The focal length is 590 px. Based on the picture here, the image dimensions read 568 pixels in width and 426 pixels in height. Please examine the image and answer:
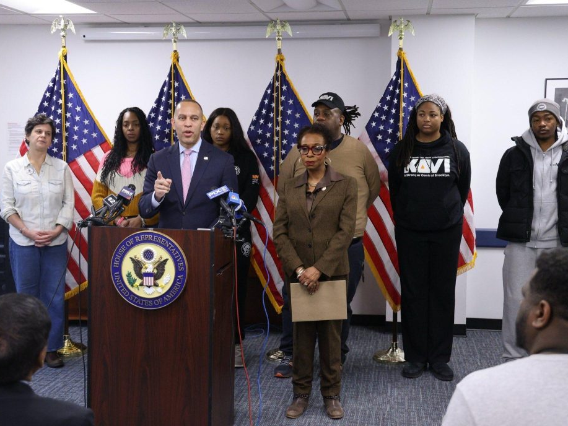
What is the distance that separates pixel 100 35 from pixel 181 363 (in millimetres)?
3817

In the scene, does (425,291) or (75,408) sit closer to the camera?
(75,408)

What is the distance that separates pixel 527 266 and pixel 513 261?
10 cm

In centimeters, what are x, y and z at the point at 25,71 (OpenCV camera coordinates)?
(-244, -134, 561)

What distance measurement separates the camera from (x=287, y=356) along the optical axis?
4141mm

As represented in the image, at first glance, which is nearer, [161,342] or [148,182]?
[161,342]

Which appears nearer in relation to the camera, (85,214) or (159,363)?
(159,363)

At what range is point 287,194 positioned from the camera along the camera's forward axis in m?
3.38

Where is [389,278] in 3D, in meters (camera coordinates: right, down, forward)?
(0.82, 0.51, 4.62)

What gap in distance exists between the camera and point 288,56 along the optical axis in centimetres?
536

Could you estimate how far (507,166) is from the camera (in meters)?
3.98

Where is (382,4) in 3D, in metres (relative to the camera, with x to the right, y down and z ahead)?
(0.75, -1.59, 4.54)

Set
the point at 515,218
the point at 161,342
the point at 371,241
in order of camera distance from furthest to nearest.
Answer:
the point at 371,241
the point at 515,218
the point at 161,342

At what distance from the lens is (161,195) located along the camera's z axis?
293cm

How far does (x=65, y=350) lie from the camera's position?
4.53 meters

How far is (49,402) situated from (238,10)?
4.11 m

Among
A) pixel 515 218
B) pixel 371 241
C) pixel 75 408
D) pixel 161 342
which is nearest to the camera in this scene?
pixel 75 408

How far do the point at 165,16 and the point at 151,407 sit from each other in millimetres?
3566

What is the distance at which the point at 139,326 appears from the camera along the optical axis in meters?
2.65

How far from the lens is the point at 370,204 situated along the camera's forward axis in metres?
4.09

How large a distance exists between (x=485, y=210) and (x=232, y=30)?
108 inches

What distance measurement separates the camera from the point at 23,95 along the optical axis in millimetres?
5621

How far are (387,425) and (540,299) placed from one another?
90.9 inches
